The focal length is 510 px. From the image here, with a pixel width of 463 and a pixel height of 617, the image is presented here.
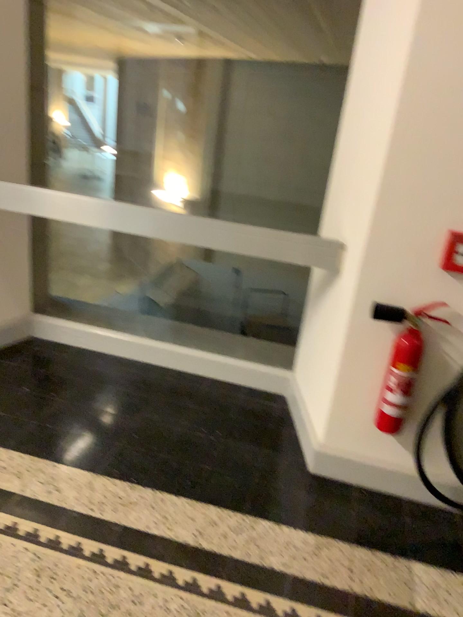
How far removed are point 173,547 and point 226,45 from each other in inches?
82.0

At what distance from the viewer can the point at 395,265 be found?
186cm

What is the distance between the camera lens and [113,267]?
110 inches

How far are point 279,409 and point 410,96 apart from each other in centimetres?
156

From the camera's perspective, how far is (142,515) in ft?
6.04

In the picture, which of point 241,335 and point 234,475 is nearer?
point 234,475

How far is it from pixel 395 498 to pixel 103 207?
1.72 m

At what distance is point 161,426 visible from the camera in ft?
7.71

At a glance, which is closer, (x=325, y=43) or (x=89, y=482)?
(x=89, y=482)

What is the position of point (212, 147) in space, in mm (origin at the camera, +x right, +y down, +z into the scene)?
(-98, -767, 2457)

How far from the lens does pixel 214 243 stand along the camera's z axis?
2170mm

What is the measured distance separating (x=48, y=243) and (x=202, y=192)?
95 centimetres

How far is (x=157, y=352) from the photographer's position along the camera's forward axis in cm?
286

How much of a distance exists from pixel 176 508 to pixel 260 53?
1939 mm

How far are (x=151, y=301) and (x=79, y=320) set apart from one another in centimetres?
46

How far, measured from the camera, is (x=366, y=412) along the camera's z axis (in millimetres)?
2084

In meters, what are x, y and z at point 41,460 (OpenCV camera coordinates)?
(-0.77, 0.62, 2.05)

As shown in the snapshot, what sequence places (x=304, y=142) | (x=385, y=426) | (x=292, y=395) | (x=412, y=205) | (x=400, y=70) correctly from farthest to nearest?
(x=292, y=395) → (x=304, y=142) → (x=385, y=426) → (x=412, y=205) → (x=400, y=70)

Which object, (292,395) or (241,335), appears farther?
(241,335)

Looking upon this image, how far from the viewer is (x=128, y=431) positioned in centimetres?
228

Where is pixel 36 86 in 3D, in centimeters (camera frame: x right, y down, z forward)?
(-100, -112, 260)

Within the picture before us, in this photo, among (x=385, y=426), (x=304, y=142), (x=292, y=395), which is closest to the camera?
(x=385, y=426)

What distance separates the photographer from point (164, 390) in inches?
104
